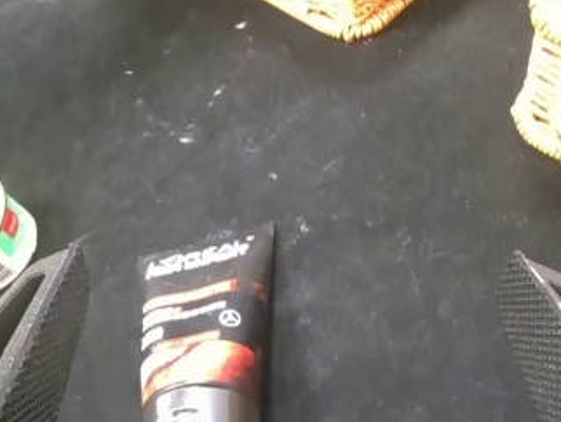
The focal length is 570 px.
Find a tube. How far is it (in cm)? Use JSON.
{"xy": [206, 279], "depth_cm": 27.0}
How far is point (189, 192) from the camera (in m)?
0.320
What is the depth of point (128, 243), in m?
0.319
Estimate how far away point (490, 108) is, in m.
0.285
